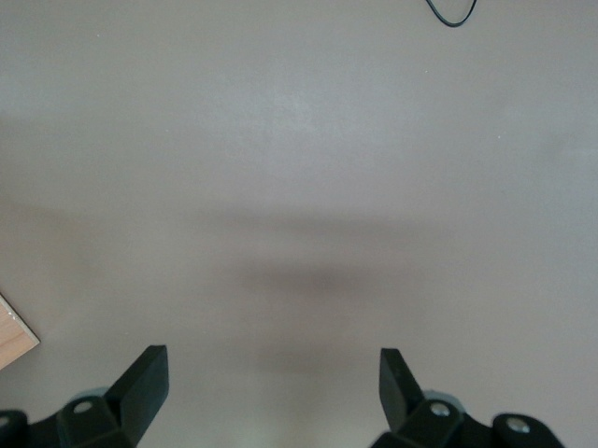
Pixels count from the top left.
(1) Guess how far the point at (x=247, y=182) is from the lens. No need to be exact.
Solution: ~22 inches
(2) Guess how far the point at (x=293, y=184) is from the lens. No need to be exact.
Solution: ~22 inches
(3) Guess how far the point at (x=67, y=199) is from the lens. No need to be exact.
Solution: ~22 inches
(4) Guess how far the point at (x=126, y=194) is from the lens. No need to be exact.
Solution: ~22 inches
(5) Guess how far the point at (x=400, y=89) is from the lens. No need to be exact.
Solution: ~21 inches
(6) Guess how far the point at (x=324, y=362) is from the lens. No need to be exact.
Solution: ~25 inches
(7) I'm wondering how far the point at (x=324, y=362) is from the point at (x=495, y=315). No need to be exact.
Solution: ~11 inches
